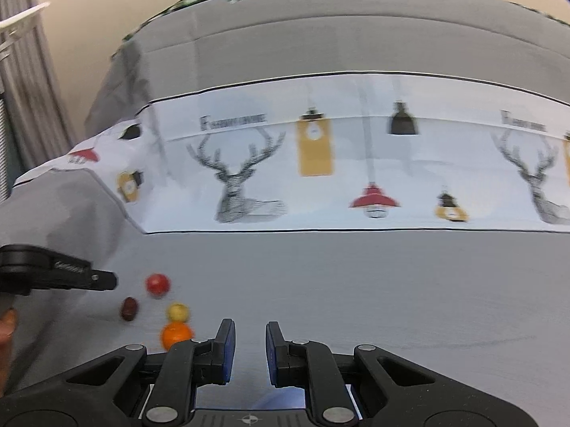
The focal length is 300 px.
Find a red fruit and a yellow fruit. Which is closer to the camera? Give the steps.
Red fruit: at (156, 283), depth ≈ 38.4 cm
Yellow fruit: at (176, 311), depth ≈ 34.4 cm
Comparison: 34.4 < 38.4
Answer: yellow fruit
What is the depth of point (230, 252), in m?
0.448
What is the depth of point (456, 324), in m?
0.271
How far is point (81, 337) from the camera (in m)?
0.351
